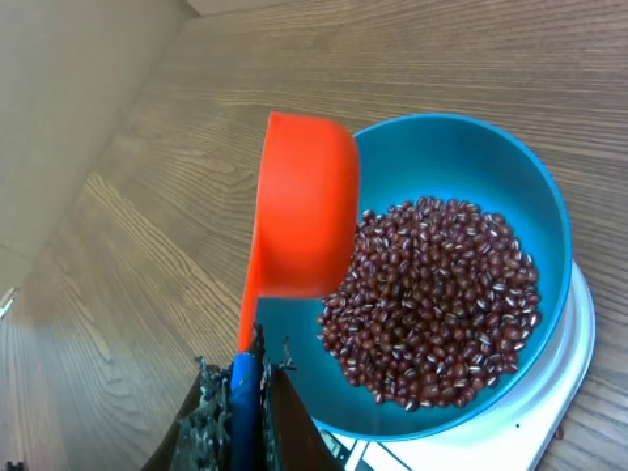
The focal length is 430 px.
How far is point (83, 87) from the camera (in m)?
0.82
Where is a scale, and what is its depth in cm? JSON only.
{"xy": [500, 442], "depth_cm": 21.1}
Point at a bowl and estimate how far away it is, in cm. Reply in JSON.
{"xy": [436, 155], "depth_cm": 24.4}
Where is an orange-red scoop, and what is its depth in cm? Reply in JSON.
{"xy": [308, 182], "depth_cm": 12.0}
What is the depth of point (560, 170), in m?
0.27
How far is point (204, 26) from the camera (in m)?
0.81
